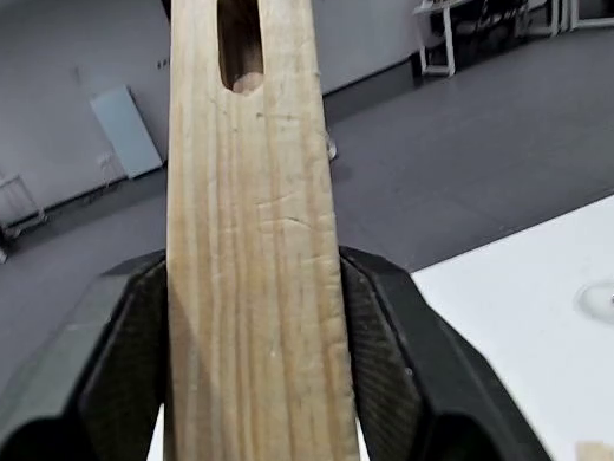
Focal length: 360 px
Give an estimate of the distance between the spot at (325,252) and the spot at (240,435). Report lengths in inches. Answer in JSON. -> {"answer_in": 1.7}
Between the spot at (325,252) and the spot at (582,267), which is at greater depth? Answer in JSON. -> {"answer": "spot at (582,267)"}
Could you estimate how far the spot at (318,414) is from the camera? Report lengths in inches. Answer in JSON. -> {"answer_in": 2.8}
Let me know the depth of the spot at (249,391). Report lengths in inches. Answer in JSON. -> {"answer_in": 2.8}
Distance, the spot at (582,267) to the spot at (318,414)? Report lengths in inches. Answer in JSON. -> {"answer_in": 18.8}
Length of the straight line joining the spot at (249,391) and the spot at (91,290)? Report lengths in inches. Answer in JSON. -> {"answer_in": 1.5}
